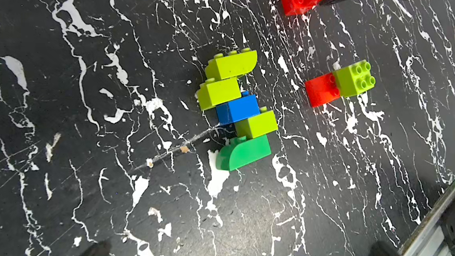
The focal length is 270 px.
Q: If a reach ended at the blue block seen at (240, 109) instead of the lime brick seen at (354, 77), which way must the arm go to fix it, right or left?
A) left
B) right
A: B)
Q: Reading the picture like a line of English text, which of the blue block seen at (240, 109) or the lime brick seen at (354, 77) would you reach last?
A) the blue block
B) the lime brick
A: B)
